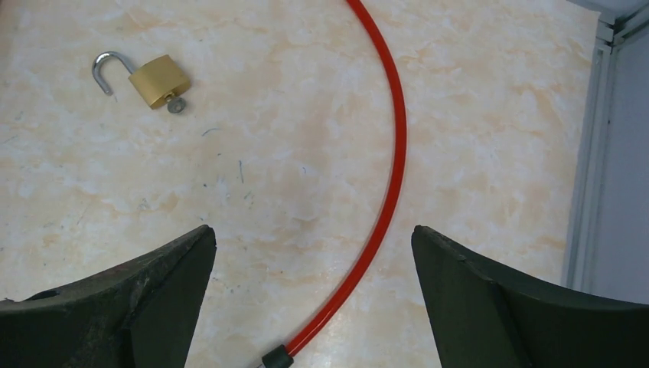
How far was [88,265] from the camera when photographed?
31.1cm

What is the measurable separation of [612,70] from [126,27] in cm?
62.3

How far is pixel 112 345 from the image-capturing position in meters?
0.07

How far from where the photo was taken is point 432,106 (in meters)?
0.39

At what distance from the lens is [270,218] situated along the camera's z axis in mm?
341

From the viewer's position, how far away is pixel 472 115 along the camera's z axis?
0.40 meters

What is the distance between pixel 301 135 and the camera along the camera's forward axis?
1.191 ft

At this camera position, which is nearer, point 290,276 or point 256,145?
point 290,276

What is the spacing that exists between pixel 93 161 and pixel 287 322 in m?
0.25

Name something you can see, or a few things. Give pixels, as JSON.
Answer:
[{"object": "red cable", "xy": [395, 169]}]

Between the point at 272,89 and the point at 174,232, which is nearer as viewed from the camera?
the point at 174,232

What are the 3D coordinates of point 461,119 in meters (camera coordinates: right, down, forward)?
(0.162, -0.080, 0.392)

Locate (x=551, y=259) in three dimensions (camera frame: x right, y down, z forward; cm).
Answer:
(25.7, 8.3, 37.1)

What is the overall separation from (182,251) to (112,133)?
29.2 cm

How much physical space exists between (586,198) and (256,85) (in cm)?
41.1

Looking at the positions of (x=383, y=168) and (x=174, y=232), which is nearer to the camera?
(x=174, y=232)

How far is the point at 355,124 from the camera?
1.225 ft

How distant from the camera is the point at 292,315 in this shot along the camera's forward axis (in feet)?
1.07
